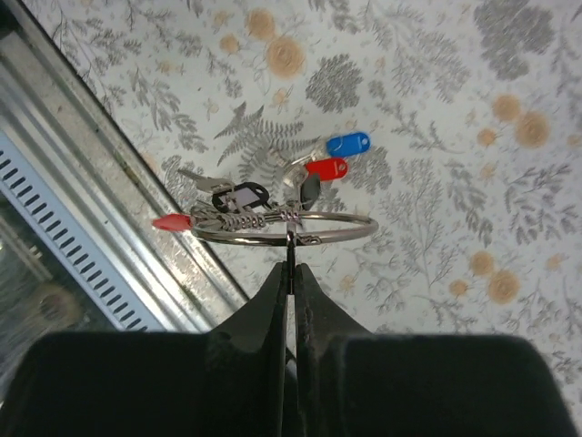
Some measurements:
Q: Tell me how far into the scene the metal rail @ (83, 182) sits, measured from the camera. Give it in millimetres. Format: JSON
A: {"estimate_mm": 367}
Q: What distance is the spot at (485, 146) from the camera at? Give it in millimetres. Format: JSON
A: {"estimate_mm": 397}
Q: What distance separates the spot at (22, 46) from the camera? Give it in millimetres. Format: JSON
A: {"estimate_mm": 349}
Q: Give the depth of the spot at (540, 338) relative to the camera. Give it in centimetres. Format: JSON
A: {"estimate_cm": 43.0}
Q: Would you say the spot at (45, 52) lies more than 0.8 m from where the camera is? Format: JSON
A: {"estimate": false}
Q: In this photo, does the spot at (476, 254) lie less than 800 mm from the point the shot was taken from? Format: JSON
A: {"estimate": true}
